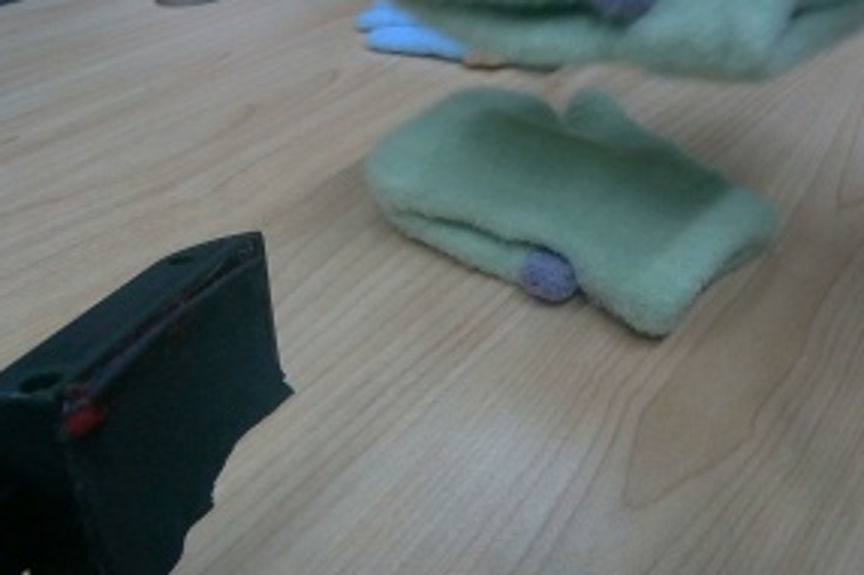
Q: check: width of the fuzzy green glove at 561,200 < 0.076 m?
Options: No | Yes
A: No
